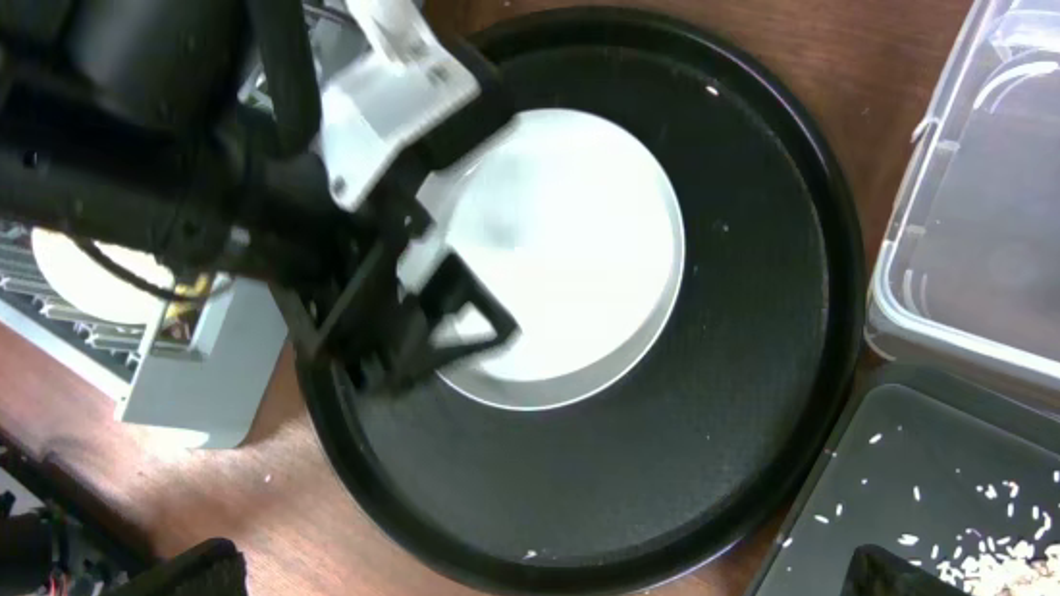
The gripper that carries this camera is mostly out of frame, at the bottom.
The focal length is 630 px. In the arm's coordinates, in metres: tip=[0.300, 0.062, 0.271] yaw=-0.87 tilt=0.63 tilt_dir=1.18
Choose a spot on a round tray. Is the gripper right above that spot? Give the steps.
Round tray: pixel (577, 500)
Where the gripper would land: (698, 465)
Offset right in the image ≈ -0.073 m
Offset up in the image ≈ -0.022 m
Image right, in the arm's axes = (cos(yaw), sin(yaw)) = (cos(-0.87), sin(-0.87)) = (0.645, -0.764)
Image up, in the arm's axes = (-sin(yaw), cos(yaw)) = (0.764, 0.645)
Move = offset right × image right + offset up × image up = -0.073 × (0.645, -0.764) + (-0.022) × (0.764, 0.645) = (-0.064, 0.042) m
Target = tip + move = (0.300, 0.062) + (-0.064, 0.042) = (0.236, 0.104) m
Length of the move = √((-0.064)² + 0.042²) = 0.077 m
Lined up (within 0.02 m)? 0.077 ≥ 0.02, so no
